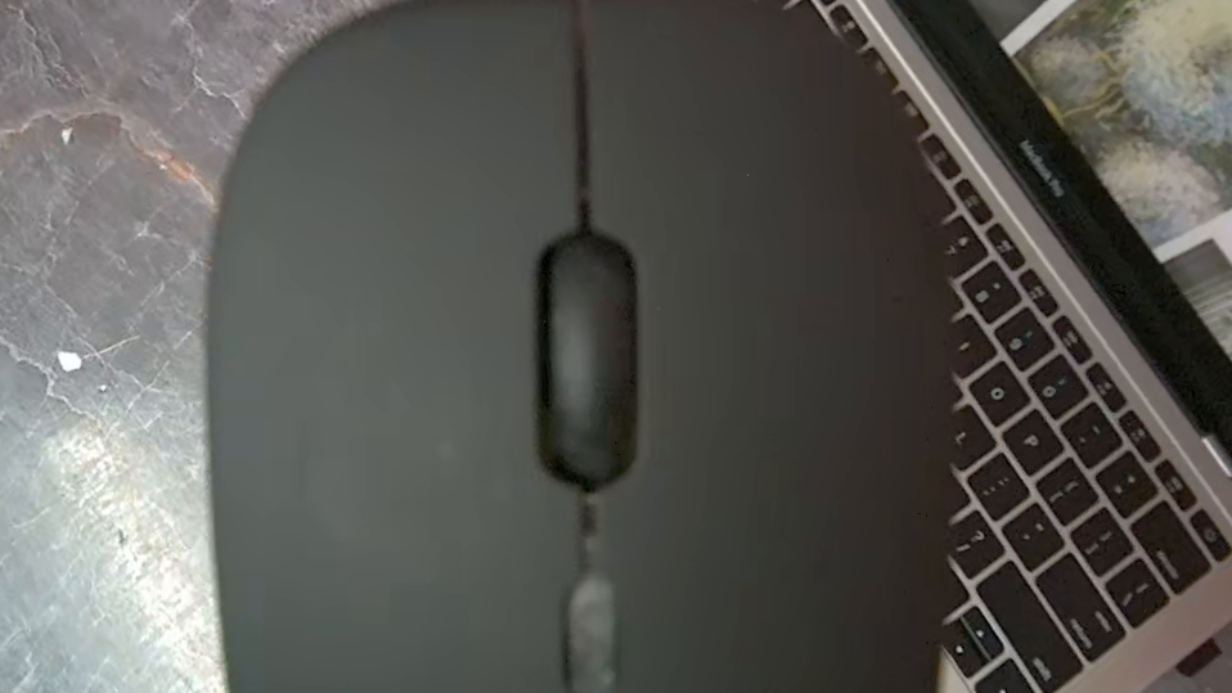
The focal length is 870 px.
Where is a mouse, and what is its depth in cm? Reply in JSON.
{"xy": [581, 305], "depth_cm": 5.9}
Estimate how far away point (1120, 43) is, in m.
0.28
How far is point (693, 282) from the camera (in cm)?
6.0
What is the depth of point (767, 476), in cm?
6.1
